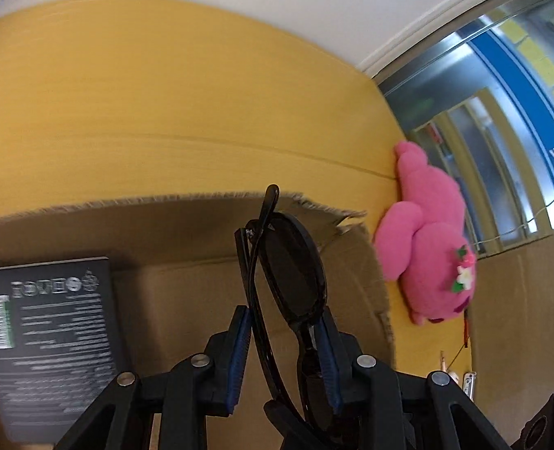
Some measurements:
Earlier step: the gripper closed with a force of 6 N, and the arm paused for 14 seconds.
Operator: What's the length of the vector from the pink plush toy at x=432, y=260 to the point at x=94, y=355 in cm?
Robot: 33.5 centimeters
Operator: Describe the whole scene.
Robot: An open cardboard box sits on a yellow wooden surface, with a black battery-like block with white printing inside it at the left. A black gripper holds dark-framed glasses above the box. A pink plush toy with a small flower decoration lies to the right, near some metal framing.
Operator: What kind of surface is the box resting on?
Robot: It is on a yellow wooden tabletop.
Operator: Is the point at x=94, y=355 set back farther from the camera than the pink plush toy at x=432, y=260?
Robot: no
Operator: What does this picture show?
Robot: A black gripper is holding a pair of dark glasses over an open cardboard box, with a pink plush toy nearby.
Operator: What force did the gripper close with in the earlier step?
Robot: 6 N
